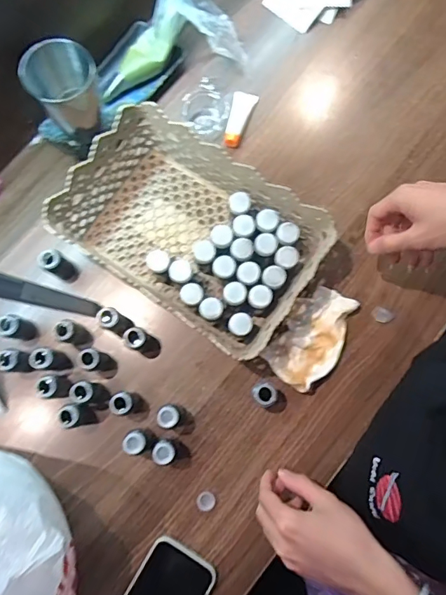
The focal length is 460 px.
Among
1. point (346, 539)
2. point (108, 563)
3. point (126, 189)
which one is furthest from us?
point (126, 189)

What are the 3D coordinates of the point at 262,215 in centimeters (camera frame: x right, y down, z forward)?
(4.7, -10.0, 55.5)

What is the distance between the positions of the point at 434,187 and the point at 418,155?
0.218 meters

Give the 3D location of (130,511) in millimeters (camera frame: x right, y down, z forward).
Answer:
(-110, 254, 547)

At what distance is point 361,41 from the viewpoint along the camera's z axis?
2.163 feet

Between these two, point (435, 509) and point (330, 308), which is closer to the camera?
point (435, 509)

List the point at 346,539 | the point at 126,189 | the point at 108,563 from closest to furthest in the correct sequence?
the point at 346,539, the point at 108,563, the point at 126,189

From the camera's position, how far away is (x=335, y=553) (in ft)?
1.375

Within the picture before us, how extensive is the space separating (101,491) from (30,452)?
0.338 feet

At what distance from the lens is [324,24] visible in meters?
0.666

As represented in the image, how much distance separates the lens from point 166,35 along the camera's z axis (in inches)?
24.26

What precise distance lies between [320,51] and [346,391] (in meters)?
0.482

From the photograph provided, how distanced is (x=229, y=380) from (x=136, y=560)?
0.771 feet

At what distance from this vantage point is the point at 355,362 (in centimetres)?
57.7

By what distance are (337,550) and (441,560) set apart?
3.54 inches

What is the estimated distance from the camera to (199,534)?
545 mm

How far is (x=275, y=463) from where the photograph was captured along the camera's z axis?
55.8 centimetres

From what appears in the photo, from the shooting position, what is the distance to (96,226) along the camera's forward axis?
2.026 ft

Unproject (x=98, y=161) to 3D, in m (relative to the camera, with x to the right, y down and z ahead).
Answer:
(-0.154, -0.169, 0.566)

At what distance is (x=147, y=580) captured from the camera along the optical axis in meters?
0.514

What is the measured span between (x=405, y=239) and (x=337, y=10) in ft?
1.331

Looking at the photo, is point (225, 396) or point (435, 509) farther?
point (225, 396)

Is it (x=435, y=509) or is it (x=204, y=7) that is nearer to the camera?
(x=435, y=509)
